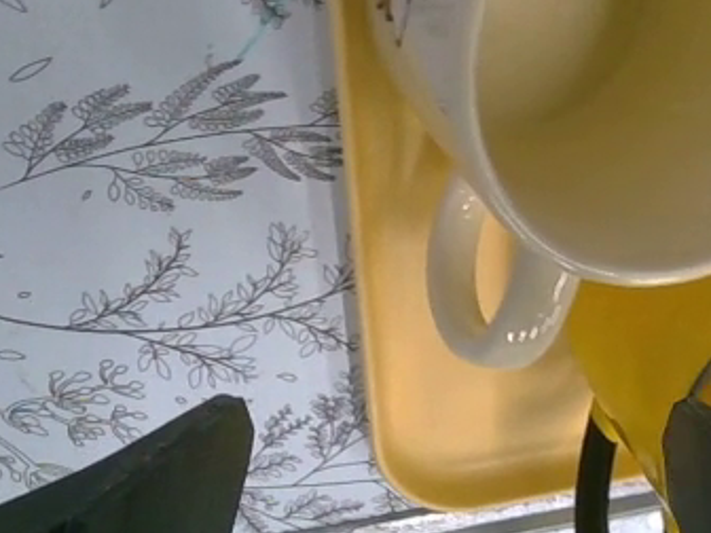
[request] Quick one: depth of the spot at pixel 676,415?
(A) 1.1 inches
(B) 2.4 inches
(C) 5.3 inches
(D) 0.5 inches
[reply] C
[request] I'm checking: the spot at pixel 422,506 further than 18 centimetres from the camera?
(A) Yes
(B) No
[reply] A
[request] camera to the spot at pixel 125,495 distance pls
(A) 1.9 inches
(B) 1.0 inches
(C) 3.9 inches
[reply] C
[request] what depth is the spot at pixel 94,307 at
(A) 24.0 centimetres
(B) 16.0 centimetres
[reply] A
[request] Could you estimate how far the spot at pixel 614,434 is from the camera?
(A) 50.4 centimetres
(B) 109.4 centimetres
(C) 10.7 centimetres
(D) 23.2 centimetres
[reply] D
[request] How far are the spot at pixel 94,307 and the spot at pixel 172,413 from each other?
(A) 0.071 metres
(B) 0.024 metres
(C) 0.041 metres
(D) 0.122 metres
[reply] C
